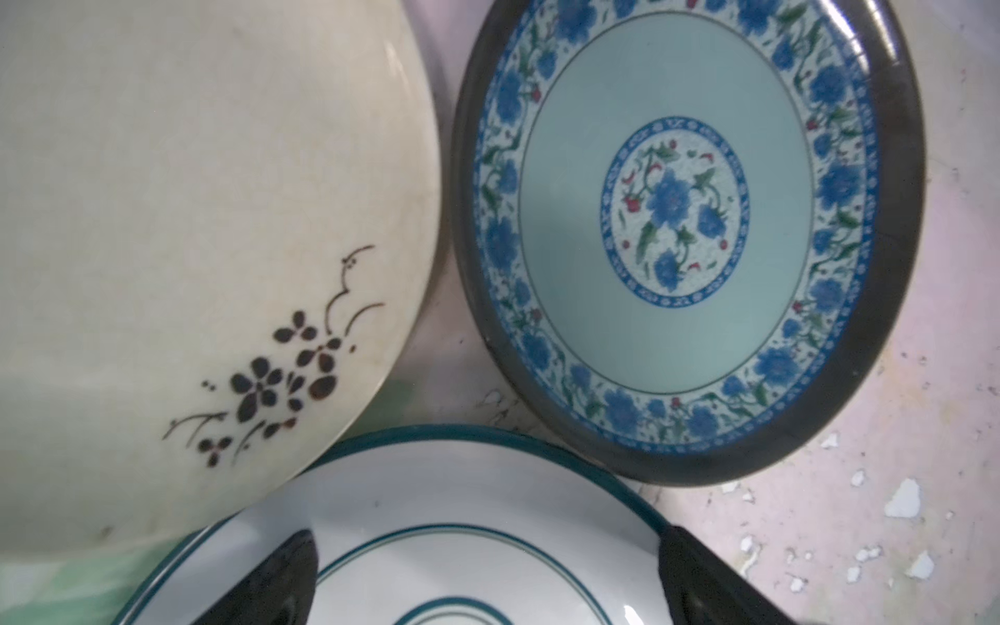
Distance the end effector must still advance to draw level with the plate seen at (685,187) in centimeters? 5.7 cm.
Looking at the image, is the plate seen at (685,187) situated on the gripper's left or right? Right.
up or down in the picture so the gripper points at the plate seen at (685,187) Up.
